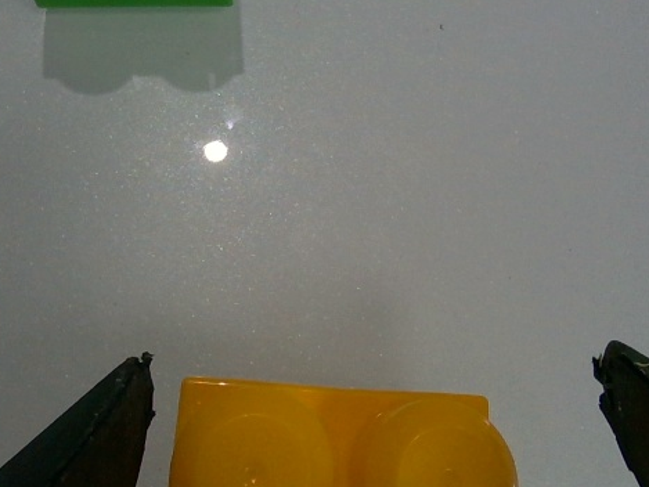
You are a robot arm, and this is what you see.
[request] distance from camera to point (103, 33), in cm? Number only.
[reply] 18.1
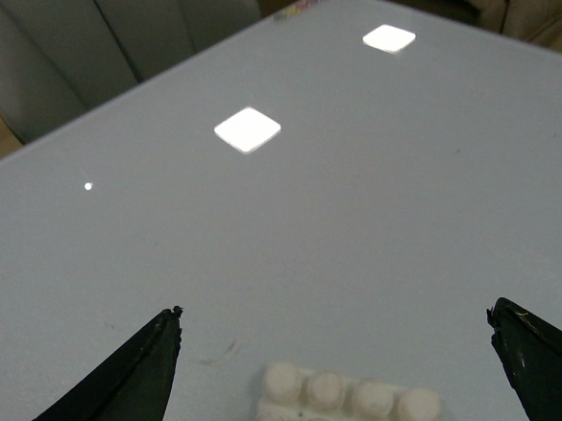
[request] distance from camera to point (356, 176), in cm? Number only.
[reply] 41.2
